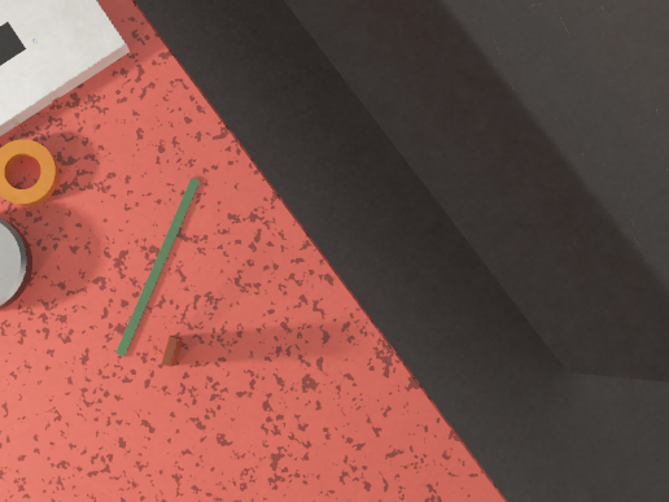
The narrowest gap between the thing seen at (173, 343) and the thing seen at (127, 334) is 1.3 inches.
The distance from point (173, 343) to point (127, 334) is 3.0 inches.
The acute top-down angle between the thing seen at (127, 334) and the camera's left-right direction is 68°.
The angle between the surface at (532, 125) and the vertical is 0°.
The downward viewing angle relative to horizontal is 84°.
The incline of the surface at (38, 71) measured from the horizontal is 0°.
